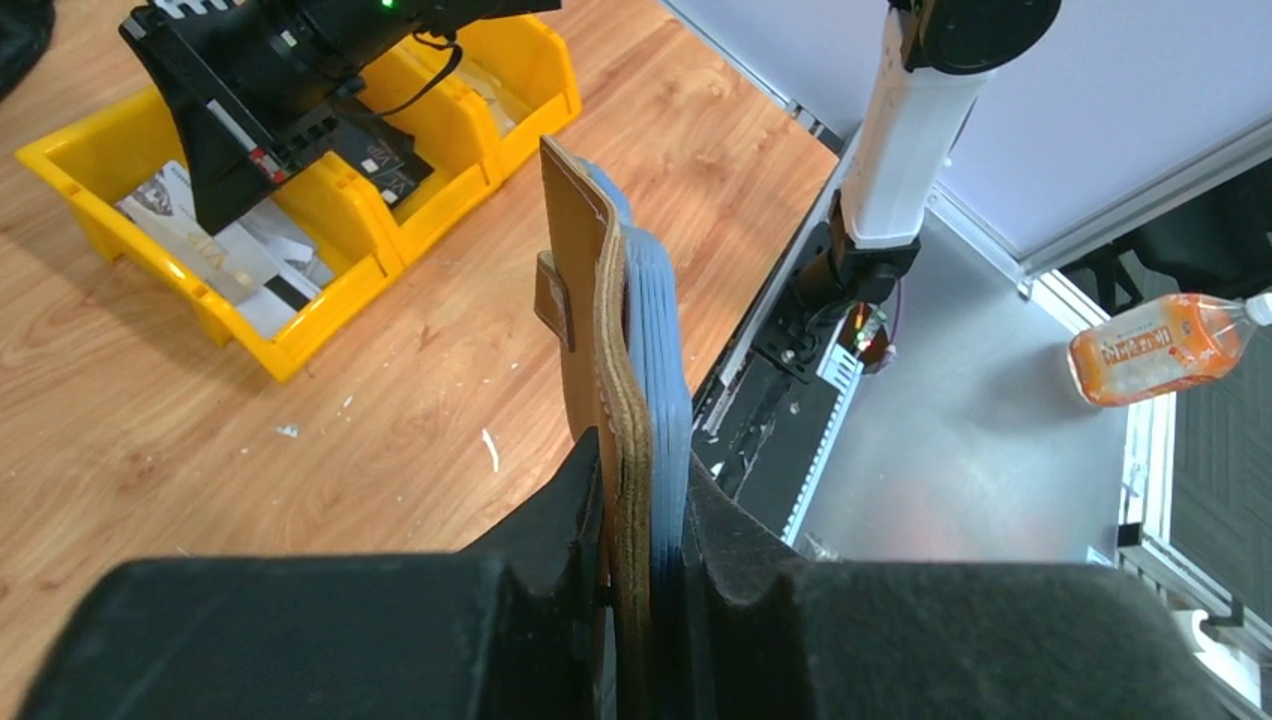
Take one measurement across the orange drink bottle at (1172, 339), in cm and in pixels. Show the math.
Real size ≈ 10.4 cm
Endpoints: (1161, 297), (1186, 387)
Apparent size = √((1186 − 1161)² + (387 − 297)²) = 93 px
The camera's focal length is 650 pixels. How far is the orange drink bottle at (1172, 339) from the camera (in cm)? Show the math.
Depth = focal length × real size / apparent size = 650 × 10.4 / 93 = 72.7 cm
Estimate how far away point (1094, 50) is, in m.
0.66
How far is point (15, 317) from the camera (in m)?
0.40
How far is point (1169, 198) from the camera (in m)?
0.71
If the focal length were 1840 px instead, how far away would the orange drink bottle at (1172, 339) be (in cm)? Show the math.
Depth = focal length × real size / apparent size = 1840 × 10.4 / 93 = 205.8 cm
